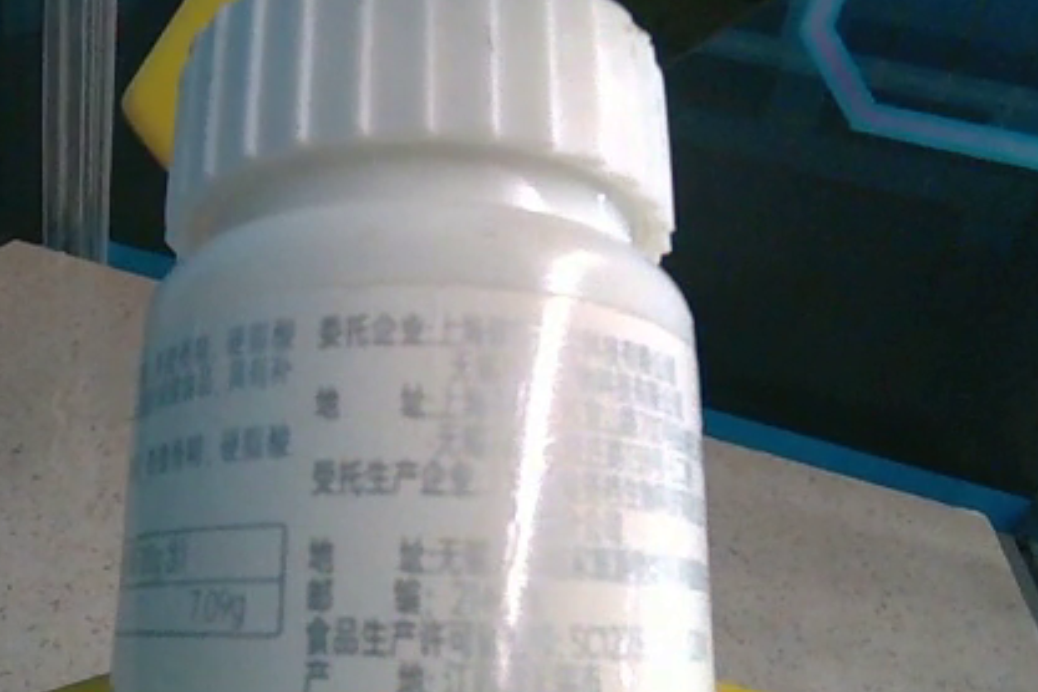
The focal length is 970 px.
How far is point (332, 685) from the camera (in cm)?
5.2
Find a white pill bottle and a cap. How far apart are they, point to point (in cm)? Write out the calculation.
White pill bottle: pixel (411, 675), depth ≈ 5.2 cm
Cap: pixel (397, 48), depth ≈ 6.3 cm
Gap across the image ≈ 3.7 cm
Depth gap = 6.3 - 5.2 = 1.1 cm
Straight-line distance = √(gap across the image² + depth gap²) = √(3.7² + 1.1²) = 3.9 cm
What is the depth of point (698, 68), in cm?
60.6
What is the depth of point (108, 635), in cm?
39.2
